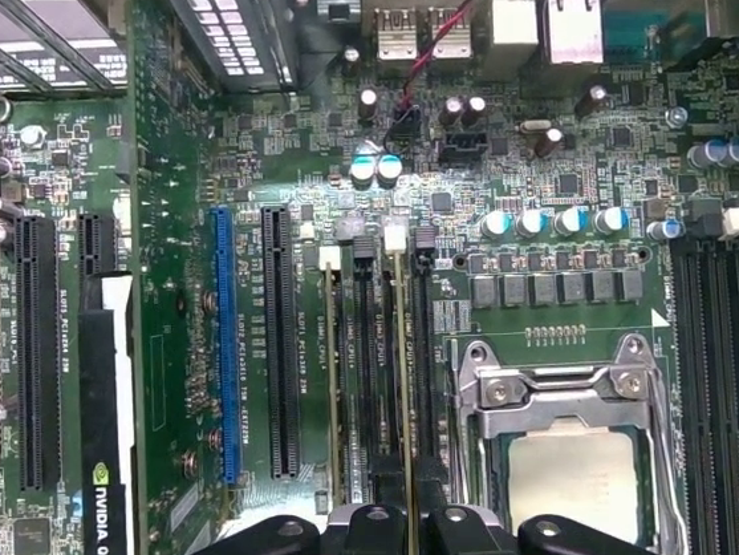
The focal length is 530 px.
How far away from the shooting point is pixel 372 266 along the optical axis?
0.557ft

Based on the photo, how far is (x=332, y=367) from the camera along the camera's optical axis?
0.566 ft

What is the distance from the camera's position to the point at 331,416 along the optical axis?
0.172 metres

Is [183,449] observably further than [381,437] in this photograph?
No

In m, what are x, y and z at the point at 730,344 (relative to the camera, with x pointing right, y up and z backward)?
(0.128, -0.024, -0.183)

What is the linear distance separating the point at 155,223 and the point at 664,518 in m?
0.187

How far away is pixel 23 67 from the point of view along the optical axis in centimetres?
16.3

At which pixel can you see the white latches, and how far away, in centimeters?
[396,233], 16.7 centimeters

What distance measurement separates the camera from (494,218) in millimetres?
177

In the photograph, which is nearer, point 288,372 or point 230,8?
point 230,8

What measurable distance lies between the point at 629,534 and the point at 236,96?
20.2 cm

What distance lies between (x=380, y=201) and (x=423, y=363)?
5.8 centimetres

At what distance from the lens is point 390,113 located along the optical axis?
0.610 ft

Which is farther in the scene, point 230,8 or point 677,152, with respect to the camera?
point 677,152

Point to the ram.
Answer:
(403,349)

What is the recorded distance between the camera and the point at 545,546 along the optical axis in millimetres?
102

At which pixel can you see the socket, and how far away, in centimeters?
(568, 461), 17.5 centimeters

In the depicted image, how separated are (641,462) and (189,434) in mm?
147

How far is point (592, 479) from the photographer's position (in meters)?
0.175

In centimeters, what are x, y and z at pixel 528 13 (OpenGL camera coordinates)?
(4.9, 8.1, -16.0)
